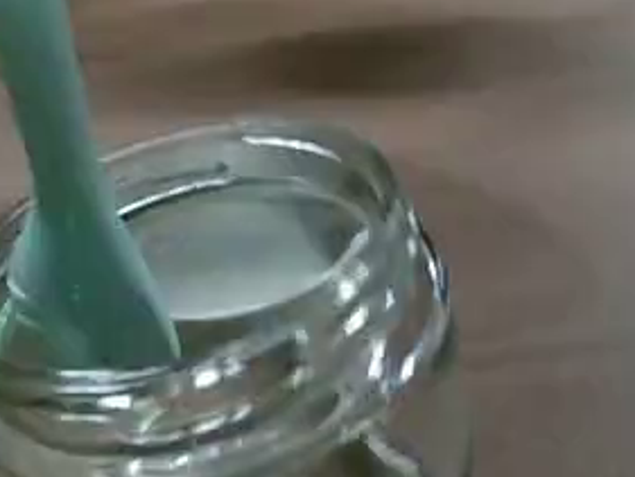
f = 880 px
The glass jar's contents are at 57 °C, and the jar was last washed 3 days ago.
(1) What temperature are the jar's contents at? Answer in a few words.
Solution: 57 °C
(2) the depth at the spoon near (35, 77)? [centimetres] Roughly is fine.
Solution: Depth: 12 centimetres.
(3) distance from camera to pixel (324, 64)? [centimetres] Roughly is fine.
Solution: Approximately 38 centimetres.
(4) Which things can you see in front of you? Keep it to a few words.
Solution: A glass jar, a green utensil, a brownish surface
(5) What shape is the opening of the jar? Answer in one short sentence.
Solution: The opening of the jar is round.
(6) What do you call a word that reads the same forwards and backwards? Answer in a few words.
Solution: A palindrome
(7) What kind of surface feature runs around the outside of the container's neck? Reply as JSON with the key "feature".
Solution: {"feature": "raised ridges"}
